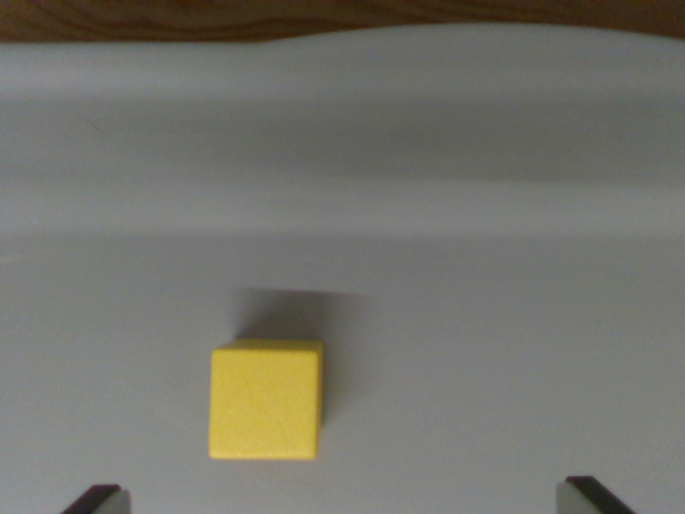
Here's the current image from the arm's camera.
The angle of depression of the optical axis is 87 deg.
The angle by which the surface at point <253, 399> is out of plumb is 87 deg.
